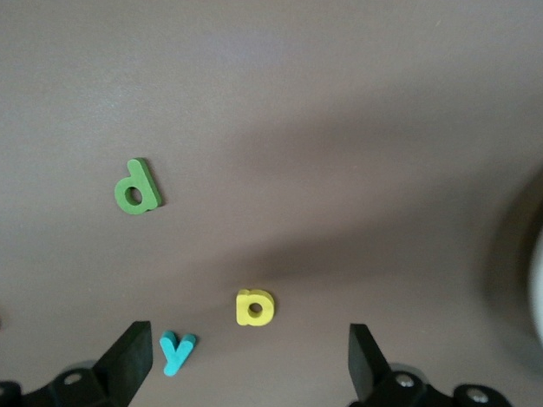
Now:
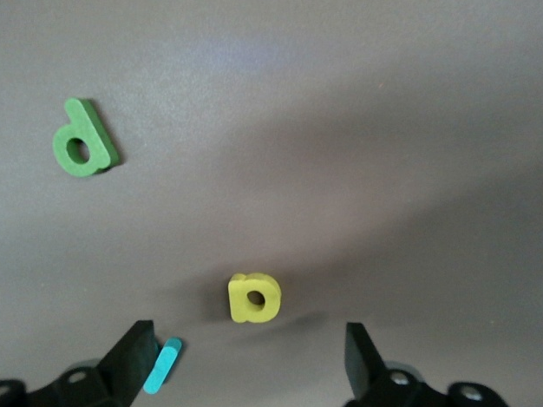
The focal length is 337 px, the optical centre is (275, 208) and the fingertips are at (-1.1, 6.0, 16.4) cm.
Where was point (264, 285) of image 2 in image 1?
[262, 298]
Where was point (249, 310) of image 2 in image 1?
[250, 316]
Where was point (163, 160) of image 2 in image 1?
[195, 204]
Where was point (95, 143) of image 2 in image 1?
[147, 191]
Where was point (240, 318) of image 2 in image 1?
[243, 322]
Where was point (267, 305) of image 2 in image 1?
[264, 313]
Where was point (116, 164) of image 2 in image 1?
[160, 205]
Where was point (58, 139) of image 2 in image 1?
[119, 187]
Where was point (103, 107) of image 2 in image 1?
[154, 164]
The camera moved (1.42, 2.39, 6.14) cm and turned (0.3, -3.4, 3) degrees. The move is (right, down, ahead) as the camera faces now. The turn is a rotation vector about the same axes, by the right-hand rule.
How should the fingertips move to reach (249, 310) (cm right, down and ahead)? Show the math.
Match in image 1: (250, 316)
Lens distortion: small
Corrected for the turn = (250, 316) rotated by (-0.3, 3.4, -3) degrees = (276, 318)
Parallax in x = 276 − 249 = 27 px
Pixels from centre = 276 − 275 = 1 px
Depth = (focal length × move right − pixels from centre × move ahead) / parallax = (337 × 1.42 − 1 × 6.14) / 27 = (478.54 − 6.14) / 27 = 472.4 / 27 = 17.5 cm
Right of the camera = (x − centre x) × depth / focal length = (249 − 275) × 17.5 / 337 = -1.4 cm
Down from the camera = (y − centre y) × depth / focal length = (310 − 208) × 17.5 / 337 = 5.3 cm
From the fingertips = (right, down, depth) − fingertips = (-1.4, 5.3, 17.5) − (-1.1, 6.0, 16.4) = (-0.3, -0.7, 1.1) cm
Between the fingers? maybe
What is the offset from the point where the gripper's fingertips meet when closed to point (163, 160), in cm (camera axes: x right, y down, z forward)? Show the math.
Match in image 1: (195, 204)
Lens distortion: small
Corrected for the turn = (195, 204) rotated by (-0.3, 3.4, -3) degrees = (216, 209)
Parallax in x = 216 − 163 = 53 px
Pixels from centre = 216 − 275 = -59 px
Depth = (focal length × move right − pixels from centre × move ahead) / parallax = (337 × 1.42 − (-59) × 6.14) / 53 = (478.54 − (-362.26)) / 53 = 840.8 / 53 = 15.9 cm
Right of the camera = (x − centre x) × depth / focal length = (163 − 275) × 15.9 / 337 = -5.3 cm
Down from the camera = (y − centre y) × depth / focal length = (160 − 208) × 15.9 / 337 = -2.3 cm
From the fingertips = (right, down, depth) − fingertips = (-5.3, -2.3, 15.9) − (-1.1, 6.0, 16.4) = (-4.2, -8.3, -0.5) cm
Between the fingers? no
